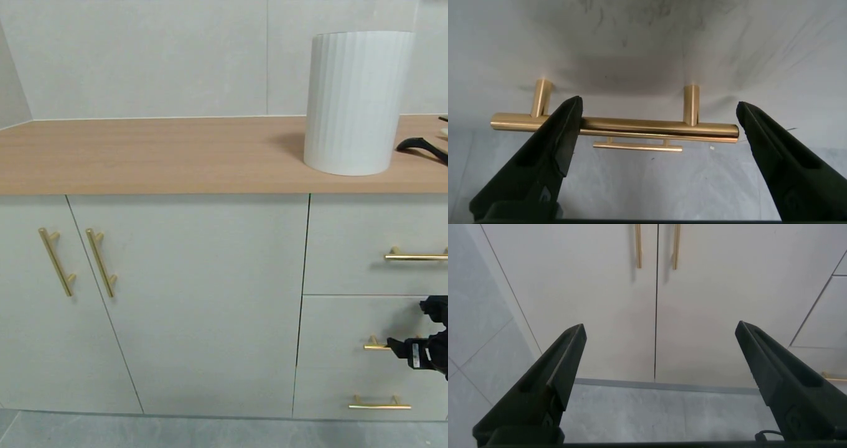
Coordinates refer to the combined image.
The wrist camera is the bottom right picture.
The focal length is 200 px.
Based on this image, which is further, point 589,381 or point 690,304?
point 589,381

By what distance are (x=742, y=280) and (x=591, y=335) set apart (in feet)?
1.442

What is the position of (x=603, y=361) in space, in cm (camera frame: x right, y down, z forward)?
(-14.7, 7.4, 69.2)

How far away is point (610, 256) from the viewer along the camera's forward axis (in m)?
0.459

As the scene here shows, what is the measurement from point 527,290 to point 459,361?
22.5 cm

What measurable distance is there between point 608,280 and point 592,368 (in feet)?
1.125

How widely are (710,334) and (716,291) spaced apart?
5.37 inches

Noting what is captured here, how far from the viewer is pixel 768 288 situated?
47.8 cm

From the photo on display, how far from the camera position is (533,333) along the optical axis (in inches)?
25.02

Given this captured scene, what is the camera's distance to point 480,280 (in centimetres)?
48.9

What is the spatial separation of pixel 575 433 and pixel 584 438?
43 millimetres

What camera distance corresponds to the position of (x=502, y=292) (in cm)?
54.6

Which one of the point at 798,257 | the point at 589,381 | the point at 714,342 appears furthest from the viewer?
the point at 589,381

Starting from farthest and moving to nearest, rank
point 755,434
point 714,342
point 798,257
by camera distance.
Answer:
1. point 755,434
2. point 714,342
3. point 798,257

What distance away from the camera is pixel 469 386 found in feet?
1.597

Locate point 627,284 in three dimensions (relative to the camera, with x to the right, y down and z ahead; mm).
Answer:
(-48, -137, 502)

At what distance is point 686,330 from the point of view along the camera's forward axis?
0.582m

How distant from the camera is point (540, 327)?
0.615 meters

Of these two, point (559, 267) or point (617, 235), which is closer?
point (617, 235)

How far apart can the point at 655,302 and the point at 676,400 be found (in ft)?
1.451

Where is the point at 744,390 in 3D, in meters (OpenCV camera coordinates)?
(0.388, 0.200, 0.800)

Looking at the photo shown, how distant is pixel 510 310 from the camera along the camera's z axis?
1.916ft
